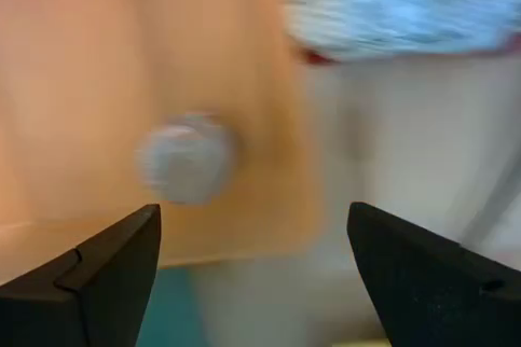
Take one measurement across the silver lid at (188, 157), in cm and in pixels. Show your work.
True span ≈ 3.9 cm
Opposite edges: (168, 124), (212, 197)
Span in the image = √((212 - 168)² + (197 - 124)²) = 85 px
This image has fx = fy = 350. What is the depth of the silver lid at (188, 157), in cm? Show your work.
Depth = focal length · true span / span in the image = 350 · 3.9 / 85 = 16.1 cm
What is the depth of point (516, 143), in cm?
19.3
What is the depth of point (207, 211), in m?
0.220
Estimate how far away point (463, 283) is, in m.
0.062
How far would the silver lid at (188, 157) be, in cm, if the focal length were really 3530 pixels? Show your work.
Depth = focal length · true span / span in the image = 3530 · 3.9 / 85 = 162.0 cm
